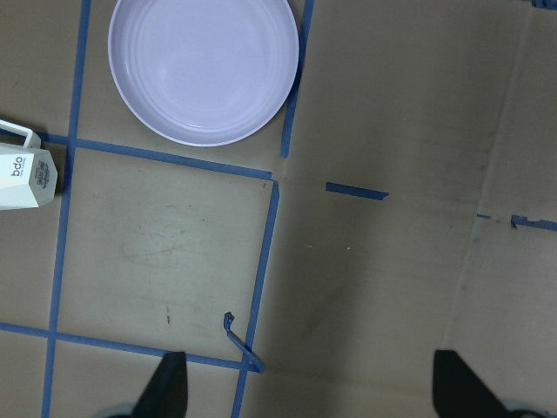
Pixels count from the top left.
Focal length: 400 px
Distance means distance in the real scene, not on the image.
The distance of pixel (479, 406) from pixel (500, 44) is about 0.452 m.
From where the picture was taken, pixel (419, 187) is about 0.471 m away.
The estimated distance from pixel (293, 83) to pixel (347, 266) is 0.223 m.
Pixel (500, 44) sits 0.447 m from the camera.
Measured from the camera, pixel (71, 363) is 0.503 m away.
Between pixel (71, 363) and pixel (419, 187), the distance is 0.478 m.
